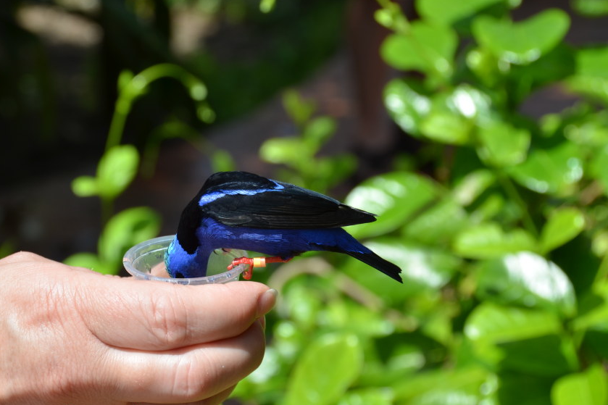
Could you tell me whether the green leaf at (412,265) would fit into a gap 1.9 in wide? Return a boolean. true
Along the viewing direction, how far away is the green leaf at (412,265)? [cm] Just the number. 47.9
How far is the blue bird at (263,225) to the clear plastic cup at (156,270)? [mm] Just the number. 63
